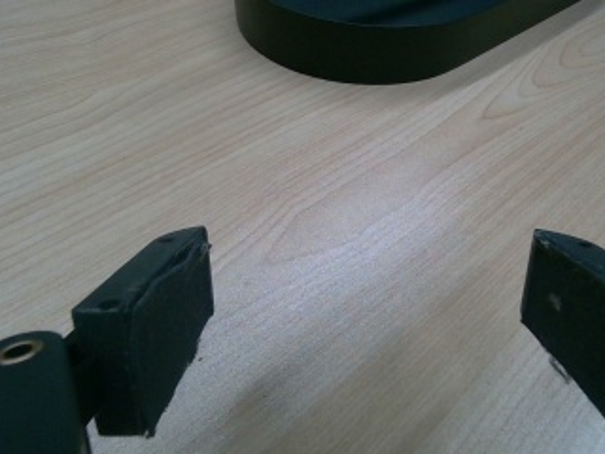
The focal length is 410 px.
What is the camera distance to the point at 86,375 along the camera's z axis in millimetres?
67

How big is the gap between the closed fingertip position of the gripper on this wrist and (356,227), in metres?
0.04

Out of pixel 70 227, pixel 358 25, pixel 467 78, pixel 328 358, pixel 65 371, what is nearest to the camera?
pixel 65 371

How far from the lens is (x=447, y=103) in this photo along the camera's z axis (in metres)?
0.20

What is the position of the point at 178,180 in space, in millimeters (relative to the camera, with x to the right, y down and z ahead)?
(-50, -19, 171)

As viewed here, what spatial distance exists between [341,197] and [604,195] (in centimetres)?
11.1

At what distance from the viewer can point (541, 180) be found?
6.66 inches

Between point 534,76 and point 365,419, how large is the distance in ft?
0.66

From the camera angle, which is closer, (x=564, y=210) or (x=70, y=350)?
(x=70, y=350)

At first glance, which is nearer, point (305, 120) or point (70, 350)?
point (70, 350)

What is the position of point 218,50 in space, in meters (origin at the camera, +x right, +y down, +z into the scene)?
(-0.046, -0.097, 0.229)

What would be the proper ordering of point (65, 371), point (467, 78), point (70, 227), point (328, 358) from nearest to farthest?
point (65, 371), point (328, 358), point (70, 227), point (467, 78)

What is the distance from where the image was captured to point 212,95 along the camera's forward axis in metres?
0.20

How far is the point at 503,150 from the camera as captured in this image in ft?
0.59

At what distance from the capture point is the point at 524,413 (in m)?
0.12

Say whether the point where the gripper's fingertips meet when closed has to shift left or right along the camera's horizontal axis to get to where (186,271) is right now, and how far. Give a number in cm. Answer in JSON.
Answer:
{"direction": "left", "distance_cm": 4.1}

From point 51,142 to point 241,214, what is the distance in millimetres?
94

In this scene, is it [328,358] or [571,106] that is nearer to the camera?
[328,358]

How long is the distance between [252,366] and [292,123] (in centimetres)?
11.2

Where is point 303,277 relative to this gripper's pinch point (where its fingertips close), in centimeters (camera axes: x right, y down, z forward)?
(-1.7, 1.0, 3.1)

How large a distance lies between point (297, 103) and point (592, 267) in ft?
0.52

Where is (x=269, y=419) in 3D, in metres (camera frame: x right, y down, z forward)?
(-0.009, 0.054, 0.116)

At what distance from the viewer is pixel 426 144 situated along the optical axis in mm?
183

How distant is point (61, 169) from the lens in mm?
175

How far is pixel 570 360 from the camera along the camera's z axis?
0.08 metres

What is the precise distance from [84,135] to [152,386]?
15.0 centimetres

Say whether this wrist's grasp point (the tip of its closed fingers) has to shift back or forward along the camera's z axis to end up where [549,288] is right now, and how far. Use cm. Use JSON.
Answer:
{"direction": "back", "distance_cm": 3.2}
